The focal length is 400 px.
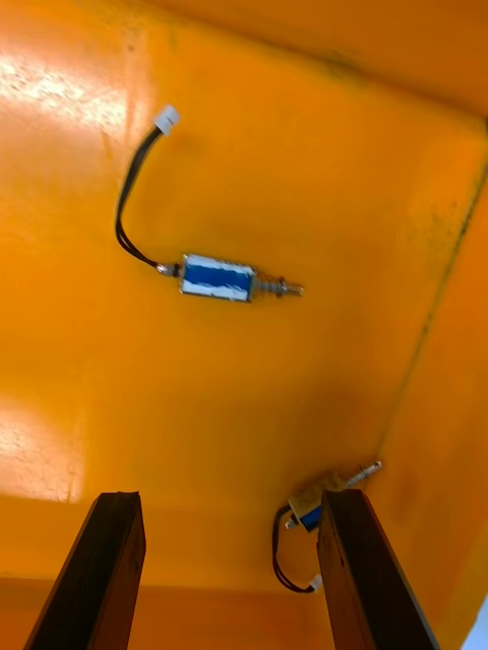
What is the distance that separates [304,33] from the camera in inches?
5.72

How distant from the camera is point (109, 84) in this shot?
0.149 m

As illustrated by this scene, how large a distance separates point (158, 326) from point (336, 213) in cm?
9.2

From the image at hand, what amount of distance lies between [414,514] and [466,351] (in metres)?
0.079

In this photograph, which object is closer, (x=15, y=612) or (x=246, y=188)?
(x=246, y=188)

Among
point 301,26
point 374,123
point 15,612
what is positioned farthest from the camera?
point 15,612

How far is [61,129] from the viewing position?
0.151 metres

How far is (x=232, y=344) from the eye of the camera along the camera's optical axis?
0.185 m

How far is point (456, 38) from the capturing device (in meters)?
0.134

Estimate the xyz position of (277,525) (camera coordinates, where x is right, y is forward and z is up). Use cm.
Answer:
(2.3, 21.6, -11.5)

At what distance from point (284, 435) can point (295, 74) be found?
0.162 metres

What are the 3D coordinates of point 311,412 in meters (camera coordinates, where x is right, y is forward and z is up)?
(0.039, 0.200, -0.049)

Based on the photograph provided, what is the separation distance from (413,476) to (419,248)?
0.107 meters

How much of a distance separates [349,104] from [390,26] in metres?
0.030

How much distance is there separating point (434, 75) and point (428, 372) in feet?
0.416

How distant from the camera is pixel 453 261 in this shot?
0.614 feet

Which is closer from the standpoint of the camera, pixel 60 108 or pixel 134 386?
pixel 60 108

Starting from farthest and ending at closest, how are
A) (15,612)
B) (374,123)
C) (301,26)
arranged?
(15,612), (374,123), (301,26)

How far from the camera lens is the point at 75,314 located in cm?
17.1

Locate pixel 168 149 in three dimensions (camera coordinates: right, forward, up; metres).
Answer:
(-0.026, 0.158, 0.066)

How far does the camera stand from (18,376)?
0.175 m

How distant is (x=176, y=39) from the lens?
5.81 inches

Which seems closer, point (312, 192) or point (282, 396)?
point (312, 192)
